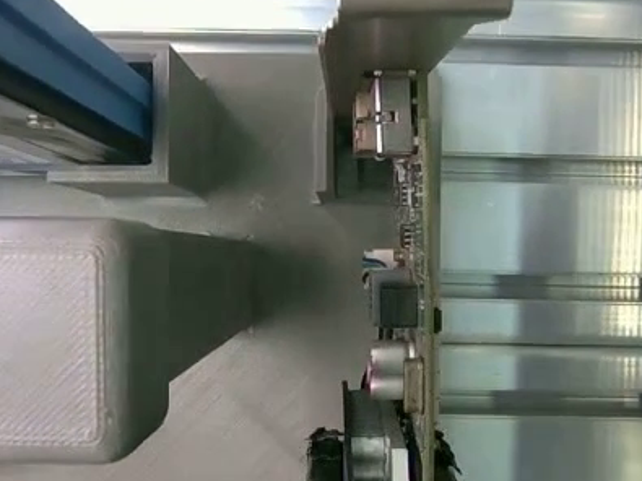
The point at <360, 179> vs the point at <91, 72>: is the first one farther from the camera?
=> Yes.
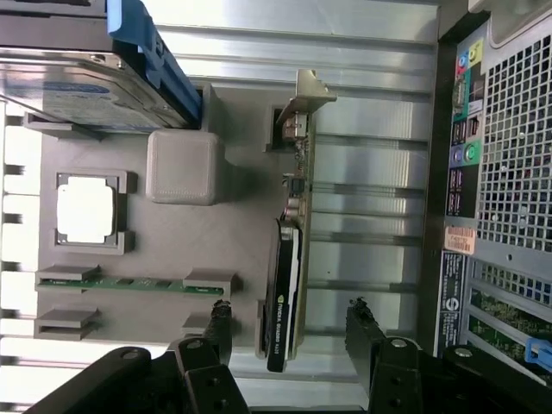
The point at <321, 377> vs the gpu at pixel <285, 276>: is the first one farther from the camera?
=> Yes.
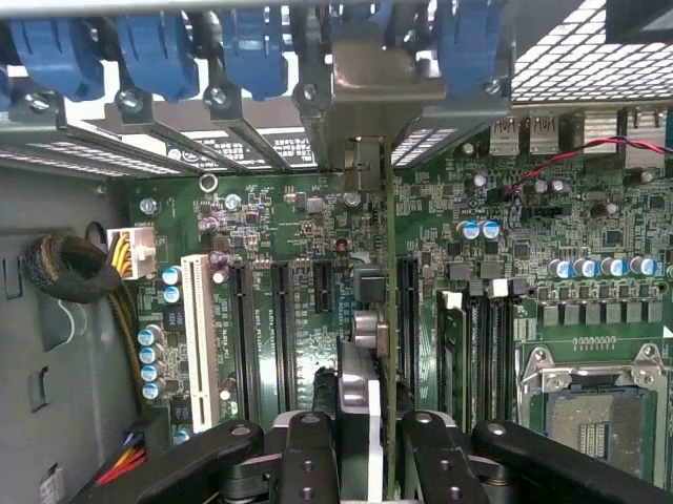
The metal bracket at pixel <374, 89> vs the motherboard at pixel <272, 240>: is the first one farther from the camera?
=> No.
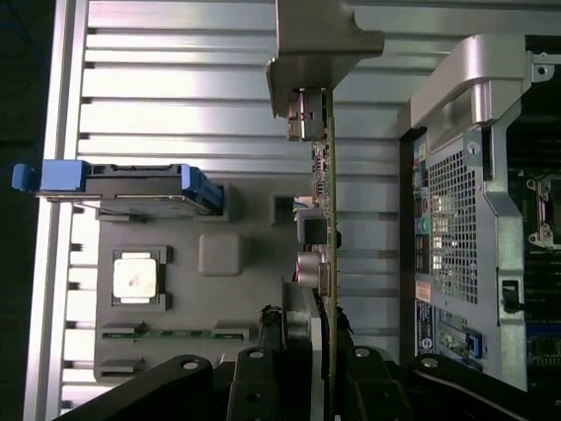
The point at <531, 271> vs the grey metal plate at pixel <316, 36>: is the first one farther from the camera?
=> Yes.
